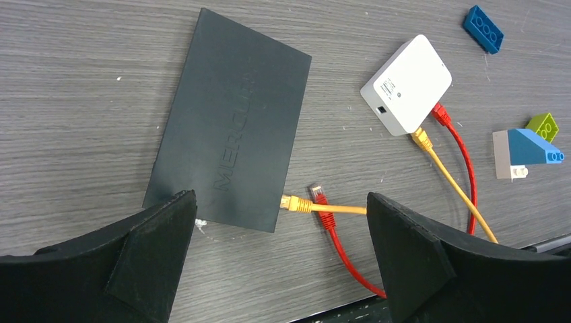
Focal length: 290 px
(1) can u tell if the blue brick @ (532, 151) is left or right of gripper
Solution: Right
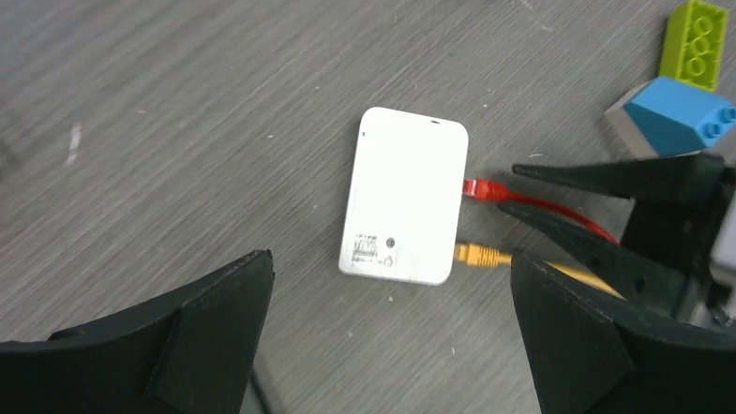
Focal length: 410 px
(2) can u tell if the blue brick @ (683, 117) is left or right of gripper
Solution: Right
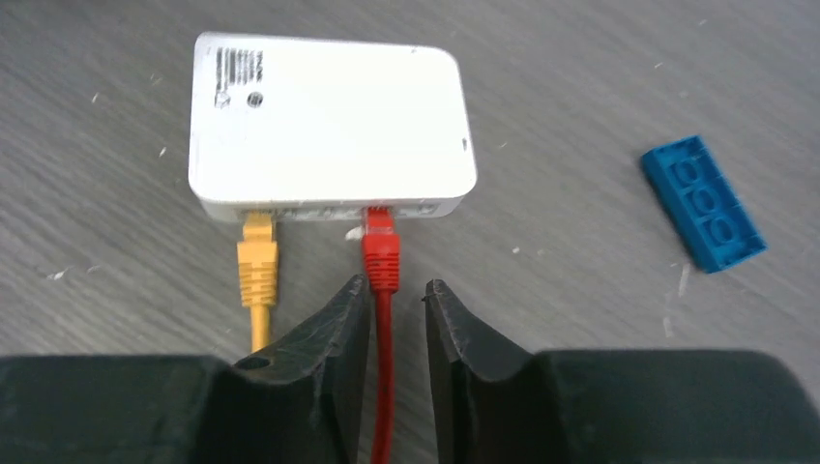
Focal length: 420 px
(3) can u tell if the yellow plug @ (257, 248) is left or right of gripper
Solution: Left
